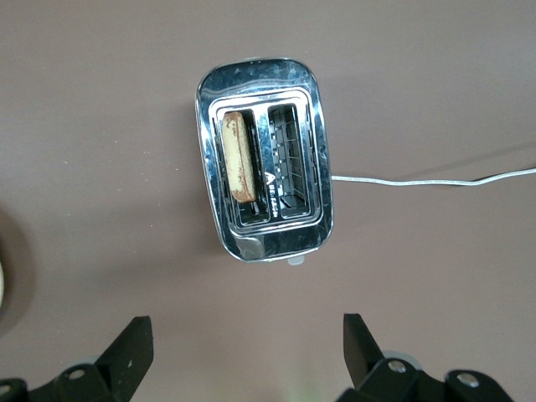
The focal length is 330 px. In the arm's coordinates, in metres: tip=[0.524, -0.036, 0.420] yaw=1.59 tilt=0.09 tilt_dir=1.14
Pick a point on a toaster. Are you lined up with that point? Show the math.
Toaster: pixel (263, 141)
Going straight down, the gripper lands at: (243, 219)
Error right in the picture ≈ 0.027 m
Error up in the picture ≈ 0.096 m
Picture right, in the arm's axes = (cos(yaw), sin(yaw)) = (cos(1.59), sin(1.59)) = (-0.019, 1.000)
Picture up, in the arm's axes = (-sin(yaw), cos(yaw)) = (-1.000, -0.019)
Move = error right · picture right + error up · picture up = 0.027 · (-0.019, 1.000) + 0.096 · (-1.000, -0.019) = (-0.097, 0.025) m
Goal = tip + move = (0.524, -0.036) + (-0.097, 0.025) = (0.427, -0.011) m
Distance to move = √((-0.097)² + 0.025²) = 0.100 m
Lined up (within 0.02 m)? 0.100 ≥ 0.02, so no
